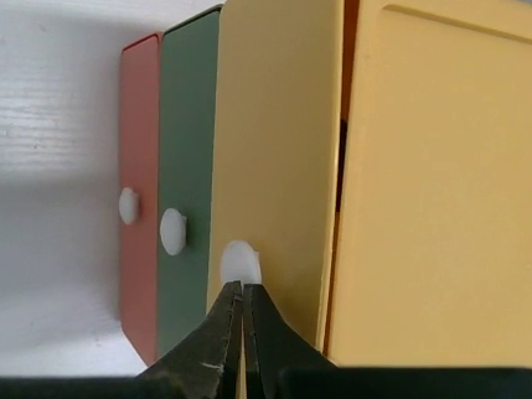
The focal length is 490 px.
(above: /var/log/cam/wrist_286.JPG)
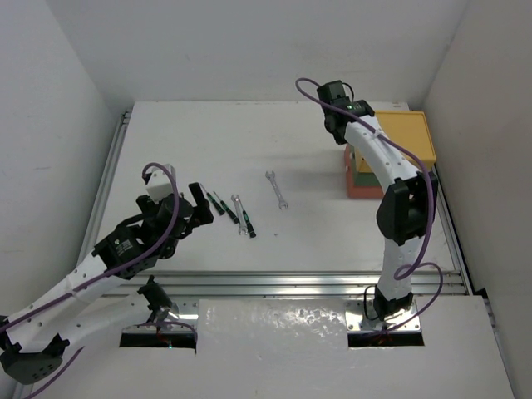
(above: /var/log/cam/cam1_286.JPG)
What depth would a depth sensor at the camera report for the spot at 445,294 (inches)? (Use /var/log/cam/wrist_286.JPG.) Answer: 6.4 in.
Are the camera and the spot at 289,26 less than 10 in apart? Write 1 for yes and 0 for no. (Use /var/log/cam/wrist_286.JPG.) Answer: 1
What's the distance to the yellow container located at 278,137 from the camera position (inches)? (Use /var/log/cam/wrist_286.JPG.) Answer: 5.6 in.
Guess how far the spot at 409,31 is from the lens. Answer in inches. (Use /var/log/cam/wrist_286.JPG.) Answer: 5.2 in.
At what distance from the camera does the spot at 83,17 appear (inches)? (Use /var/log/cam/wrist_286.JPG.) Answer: 11.4 in.
